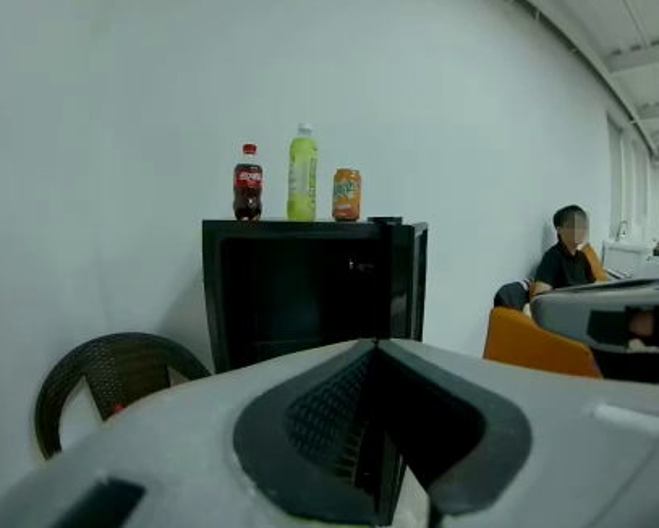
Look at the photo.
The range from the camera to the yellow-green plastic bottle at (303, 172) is 494mm.
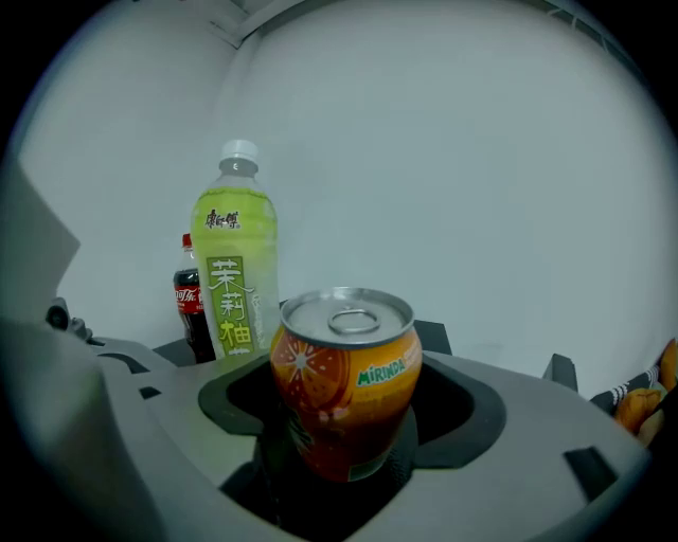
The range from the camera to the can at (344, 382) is 49mm.
